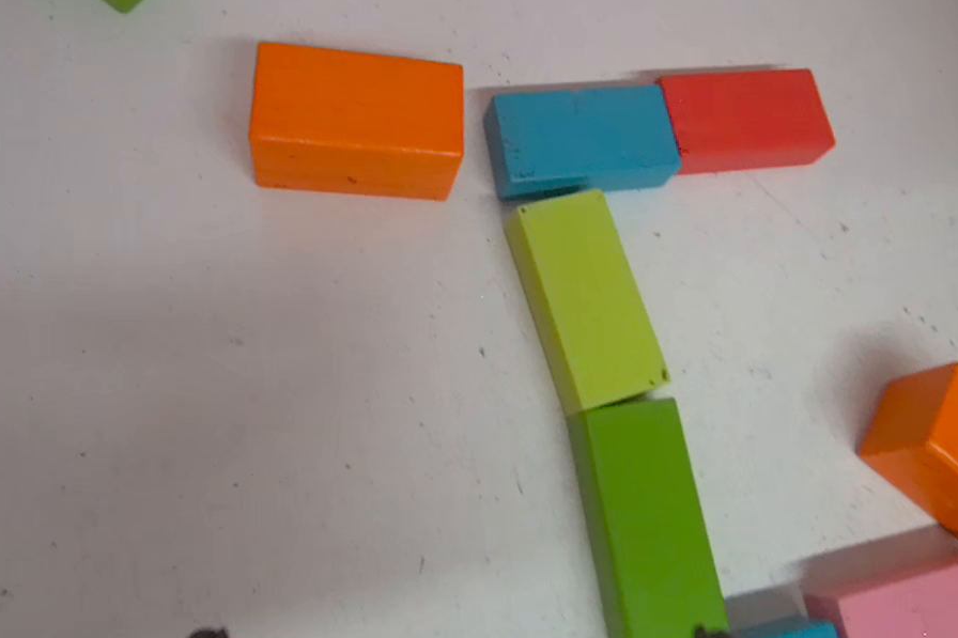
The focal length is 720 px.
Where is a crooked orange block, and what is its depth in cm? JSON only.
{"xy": [354, 121], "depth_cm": 20.0}
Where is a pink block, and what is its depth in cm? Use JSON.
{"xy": [938, 628], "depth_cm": 19.9}
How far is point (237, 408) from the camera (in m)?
0.198
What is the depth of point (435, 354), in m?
0.214
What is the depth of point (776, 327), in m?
0.238
